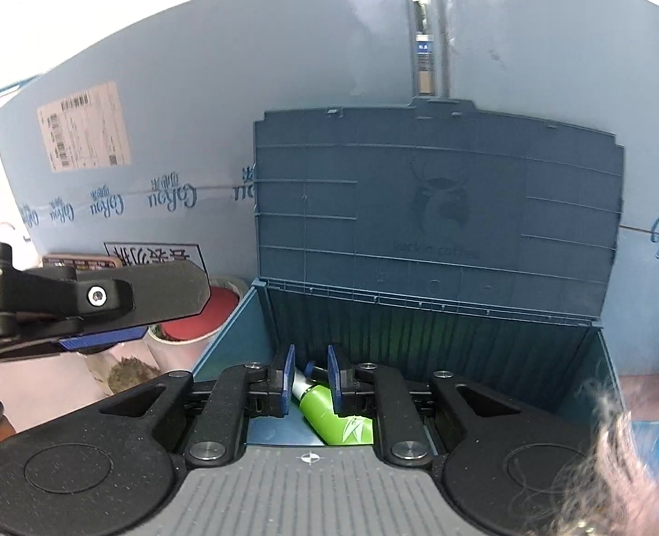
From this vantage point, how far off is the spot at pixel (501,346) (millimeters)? 175
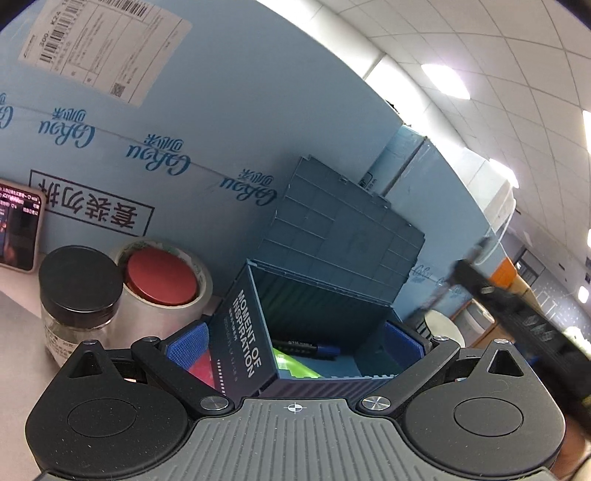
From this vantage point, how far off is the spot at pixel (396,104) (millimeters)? 3683
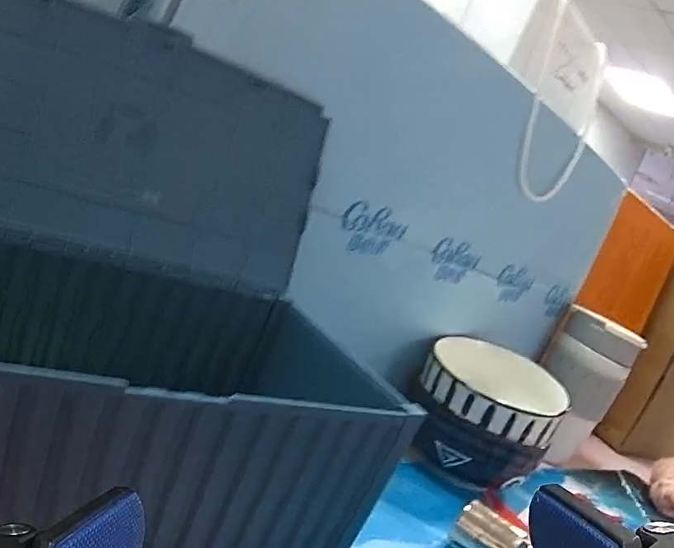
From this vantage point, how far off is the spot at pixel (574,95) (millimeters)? 492
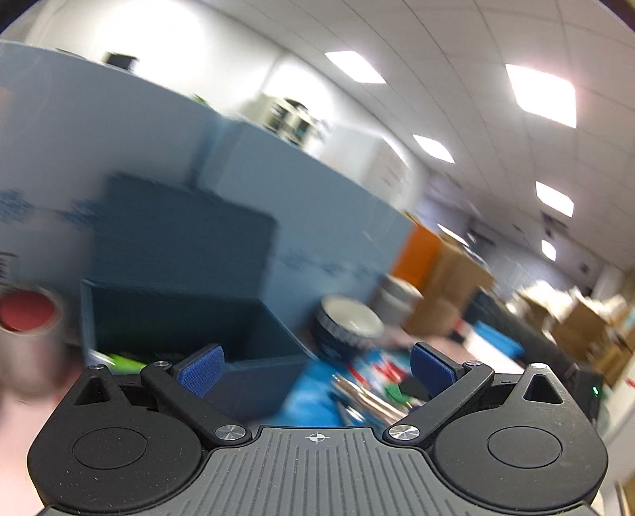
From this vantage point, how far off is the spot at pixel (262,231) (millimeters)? 340
